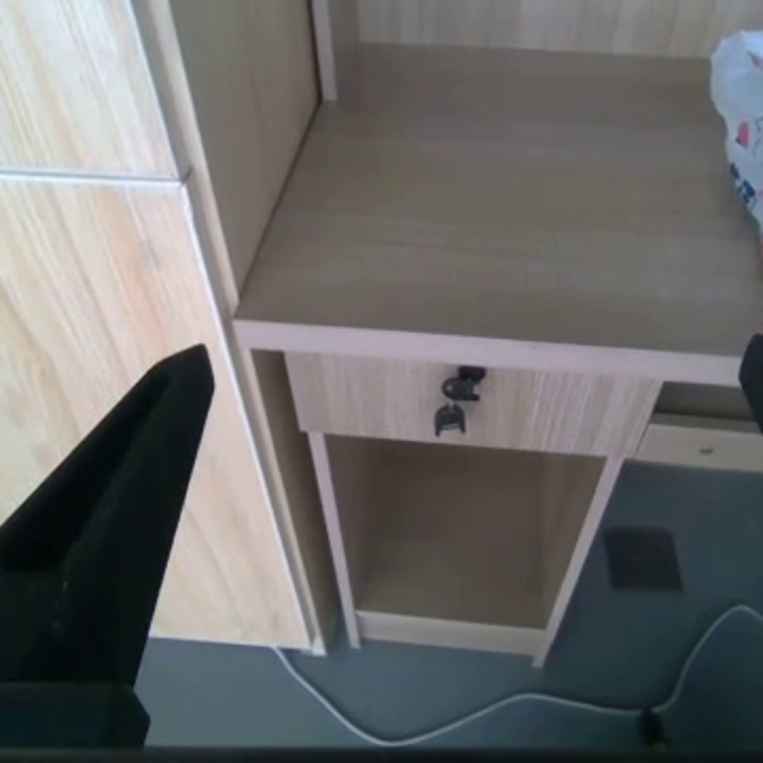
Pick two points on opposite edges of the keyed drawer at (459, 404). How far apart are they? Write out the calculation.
True size ≈ 28.9 cm
Edge pixels: (292, 392), (641, 419)
Apparent size = √((641 − 292)² + (419 − 392)²) = 350 px
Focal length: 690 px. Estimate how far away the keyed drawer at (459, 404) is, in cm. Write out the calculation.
Distance from the camera = focal length × true size ÷ apparent size = 690 × 28.9 ÷ 350 = 57.0 cm
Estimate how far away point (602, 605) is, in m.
1.116
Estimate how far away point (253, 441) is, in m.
0.619
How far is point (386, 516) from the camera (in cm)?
107.8
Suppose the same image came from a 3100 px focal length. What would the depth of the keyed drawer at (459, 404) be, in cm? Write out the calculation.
Distance from the camera = focal length × true size ÷ apparent size = 3100 × 28.9 ÷ 350 = 256.0 cm
